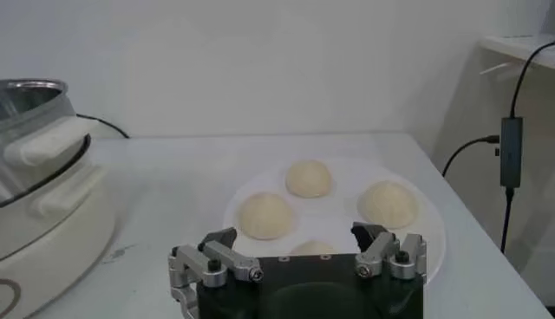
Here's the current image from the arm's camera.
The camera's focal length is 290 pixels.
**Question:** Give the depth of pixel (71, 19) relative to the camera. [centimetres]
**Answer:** ~60.8 centimetres

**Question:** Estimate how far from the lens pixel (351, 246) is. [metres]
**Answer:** ~0.393 metres

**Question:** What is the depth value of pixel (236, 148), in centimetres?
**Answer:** ~68.3 centimetres

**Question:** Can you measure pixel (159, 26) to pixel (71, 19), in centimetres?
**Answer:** ~19.2 centimetres

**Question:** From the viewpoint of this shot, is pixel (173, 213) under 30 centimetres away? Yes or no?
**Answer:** no

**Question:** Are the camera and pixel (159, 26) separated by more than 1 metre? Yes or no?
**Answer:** no

